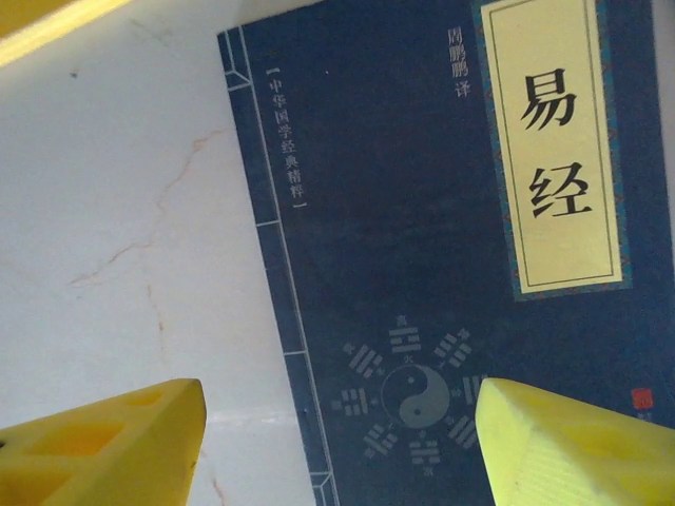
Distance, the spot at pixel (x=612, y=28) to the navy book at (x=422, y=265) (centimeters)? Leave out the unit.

8.9

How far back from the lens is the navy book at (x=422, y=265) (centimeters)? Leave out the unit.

14.2

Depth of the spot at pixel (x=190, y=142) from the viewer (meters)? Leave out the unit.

0.158

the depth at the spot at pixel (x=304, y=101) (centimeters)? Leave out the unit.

14.1

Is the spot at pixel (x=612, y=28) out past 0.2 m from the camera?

no

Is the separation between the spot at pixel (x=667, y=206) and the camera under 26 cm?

yes

